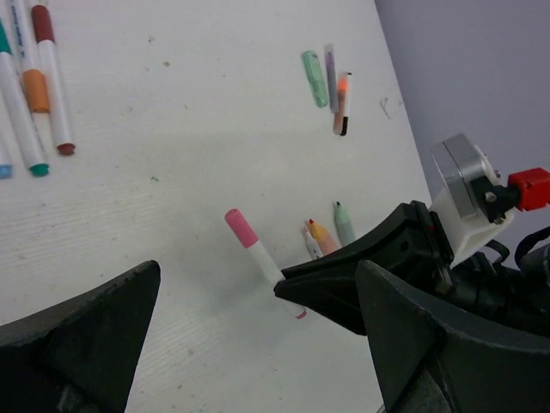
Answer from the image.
In the comparison between the pen at (62, 125) and the orange highlighter at (327, 244), the closer to the camera is the pen.
The object referred to as the orange cap at (33, 77) is roughly 34 millimeters long.
The depth at the orange cap at (33, 77) is 255 millimeters.
The 3D distance between the orange highlighter at (327, 244) and the orange cap at (33, 77) comes to 348 millimeters.
